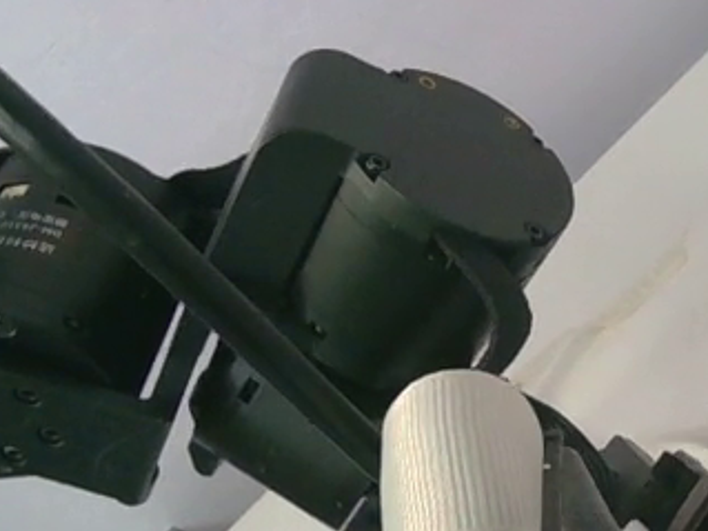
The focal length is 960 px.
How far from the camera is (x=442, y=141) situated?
20.5 cm

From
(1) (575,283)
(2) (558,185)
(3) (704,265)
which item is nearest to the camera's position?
(2) (558,185)

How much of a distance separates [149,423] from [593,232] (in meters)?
0.494

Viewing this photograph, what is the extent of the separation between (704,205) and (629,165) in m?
0.105

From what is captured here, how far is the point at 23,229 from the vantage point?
0.234m

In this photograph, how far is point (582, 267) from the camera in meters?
0.652

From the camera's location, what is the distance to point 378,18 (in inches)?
28.56

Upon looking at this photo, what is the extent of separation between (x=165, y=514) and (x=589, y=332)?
1.365ft

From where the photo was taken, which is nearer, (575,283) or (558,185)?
(558,185)

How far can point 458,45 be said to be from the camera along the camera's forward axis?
742 mm

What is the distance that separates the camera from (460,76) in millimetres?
752

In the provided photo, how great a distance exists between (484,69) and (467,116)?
0.559m

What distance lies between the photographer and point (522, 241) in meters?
0.195

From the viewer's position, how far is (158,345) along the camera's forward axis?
9.46 inches

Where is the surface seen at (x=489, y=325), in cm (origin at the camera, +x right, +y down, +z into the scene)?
(3.0, 1.3, 21.0)

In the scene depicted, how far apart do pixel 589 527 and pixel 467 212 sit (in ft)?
0.328

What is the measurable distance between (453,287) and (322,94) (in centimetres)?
4.7

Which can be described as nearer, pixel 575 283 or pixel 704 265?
pixel 704 265

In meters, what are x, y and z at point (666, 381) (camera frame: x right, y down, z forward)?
(0.176, 0.064, 0.515)

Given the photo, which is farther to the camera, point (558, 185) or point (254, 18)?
point (254, 18)

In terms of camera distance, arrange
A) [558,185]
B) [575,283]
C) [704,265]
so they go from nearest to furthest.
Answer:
[558,185]
[704,265]
[575,283]

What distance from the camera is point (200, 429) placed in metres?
0.253

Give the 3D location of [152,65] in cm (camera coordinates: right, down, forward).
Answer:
(-13.2, -13.4, 70.9)
